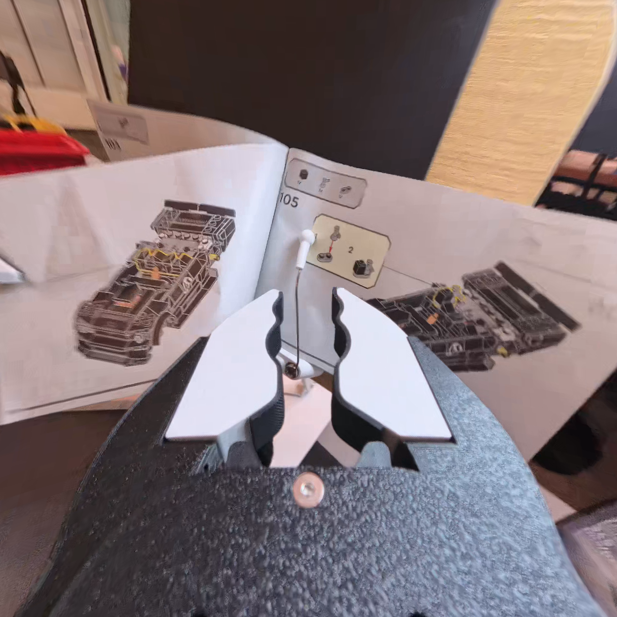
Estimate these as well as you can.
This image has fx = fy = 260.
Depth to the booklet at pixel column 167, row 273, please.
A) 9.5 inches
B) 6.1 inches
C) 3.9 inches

B) 6.1 inches

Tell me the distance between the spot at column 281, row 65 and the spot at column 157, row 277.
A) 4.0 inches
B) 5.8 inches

B) 5.8 inches

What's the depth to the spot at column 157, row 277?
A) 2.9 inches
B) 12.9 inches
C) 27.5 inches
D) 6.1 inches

D) 6.1 inches

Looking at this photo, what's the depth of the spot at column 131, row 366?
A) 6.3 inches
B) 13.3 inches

A) 6.3 inches

